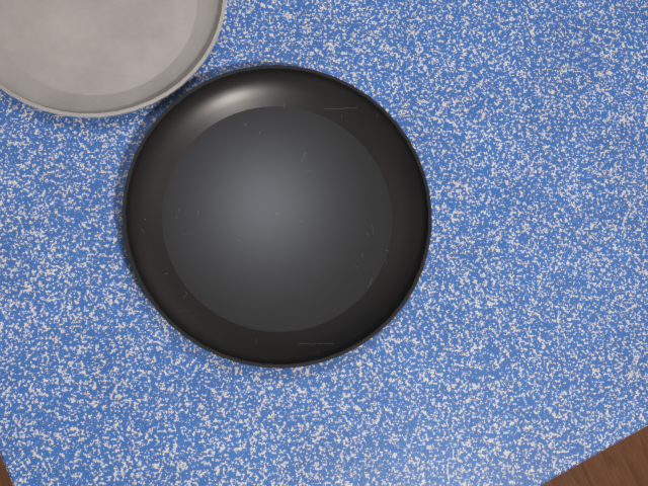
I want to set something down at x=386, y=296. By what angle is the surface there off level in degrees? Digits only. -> 28
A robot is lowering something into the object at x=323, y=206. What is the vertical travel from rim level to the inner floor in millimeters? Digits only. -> 18
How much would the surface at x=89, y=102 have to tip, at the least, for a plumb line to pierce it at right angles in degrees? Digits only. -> 22
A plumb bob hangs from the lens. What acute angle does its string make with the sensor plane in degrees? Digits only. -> 78
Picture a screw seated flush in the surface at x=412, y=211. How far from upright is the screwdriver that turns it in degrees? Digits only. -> 30
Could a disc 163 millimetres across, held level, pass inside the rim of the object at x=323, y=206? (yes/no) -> Yes
